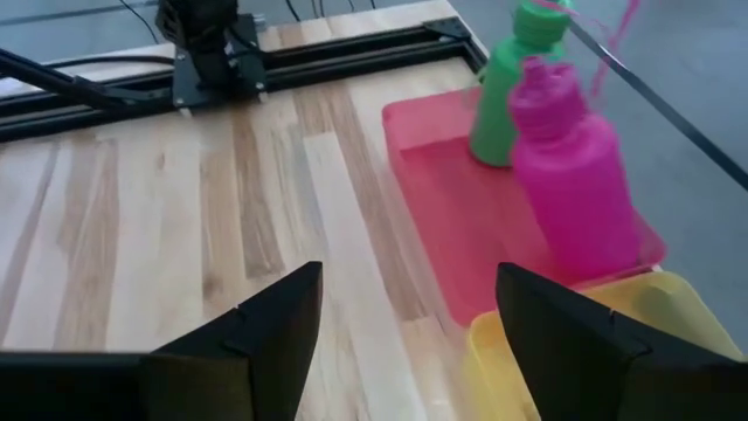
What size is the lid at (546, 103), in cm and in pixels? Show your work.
Actual span: about 6.3 cm
Endpoints: (530, 56), (557, 134)
Apparent span = sqrt((557 - 530)^2 + (134 - 56)^2) = 83 px
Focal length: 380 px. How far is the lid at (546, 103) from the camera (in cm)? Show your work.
Depth = focal length * actual span / apparent span = 380 * 6.3 / 83 = 28.8 cm
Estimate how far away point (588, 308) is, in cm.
7.5
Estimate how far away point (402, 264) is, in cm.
39.0
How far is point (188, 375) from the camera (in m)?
0.043
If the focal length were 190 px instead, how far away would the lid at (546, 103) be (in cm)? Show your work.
Depth = focal length * actual span / apparent span = 190 * 6.3 / 83 = 14.4 cm
